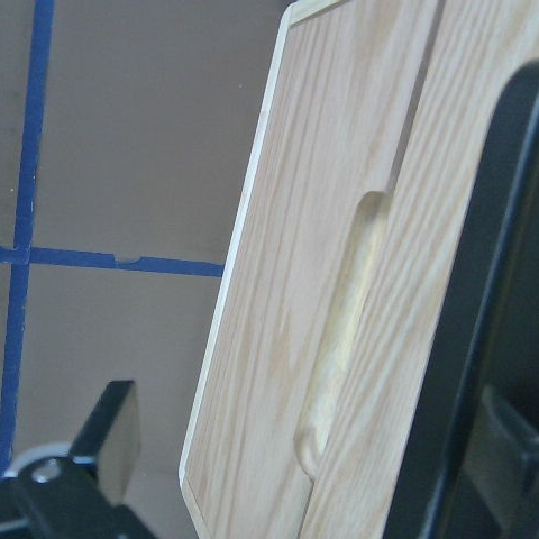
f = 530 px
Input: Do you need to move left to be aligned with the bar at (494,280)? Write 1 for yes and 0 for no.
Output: 0
